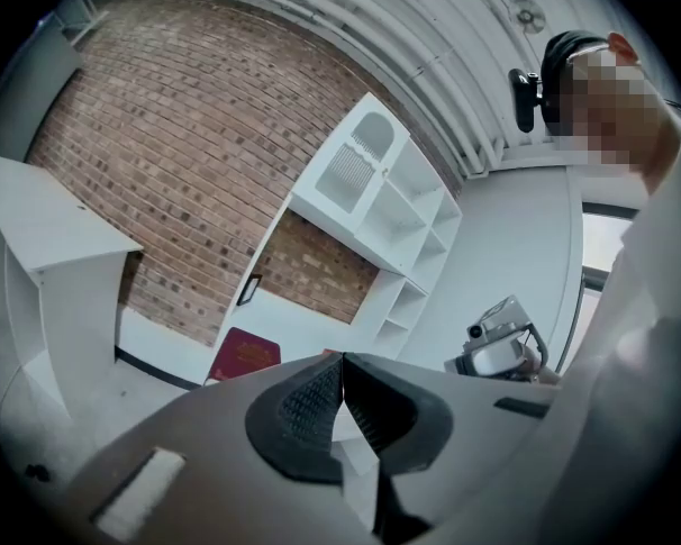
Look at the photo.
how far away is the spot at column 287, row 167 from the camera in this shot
Approximately 0.806 meters
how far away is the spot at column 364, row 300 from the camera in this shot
Approximately 1.100 meters
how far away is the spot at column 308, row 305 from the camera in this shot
Approximately 1.027 meters
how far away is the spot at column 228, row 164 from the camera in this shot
Approximately 0.674 meters
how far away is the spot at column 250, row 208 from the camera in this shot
Approximately 0.774 meters
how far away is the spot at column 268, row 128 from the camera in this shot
Approximately 0.706 meters
